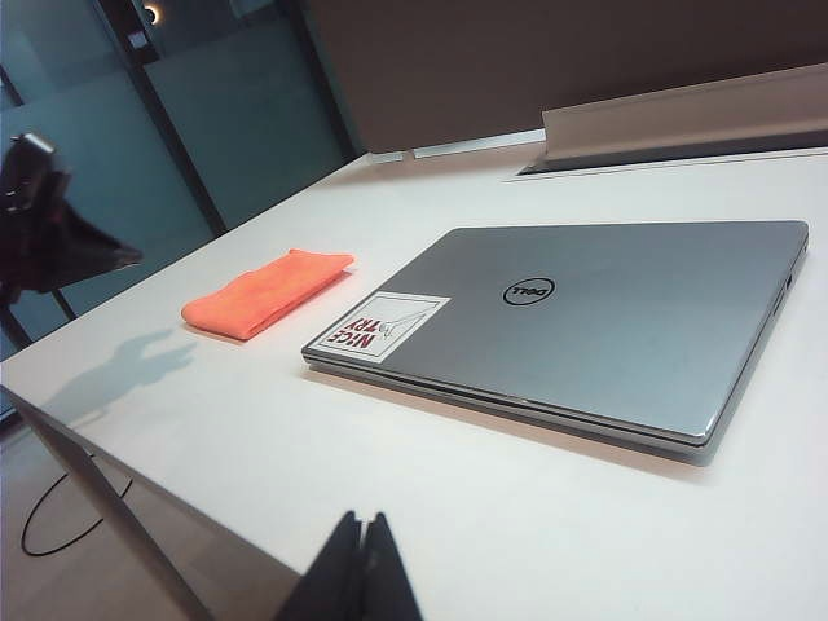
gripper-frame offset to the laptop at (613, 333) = right 12.4 cm, then down 12.4 cm, then forward 24.6 cm
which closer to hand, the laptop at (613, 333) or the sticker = the laptop
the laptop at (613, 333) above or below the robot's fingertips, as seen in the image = above
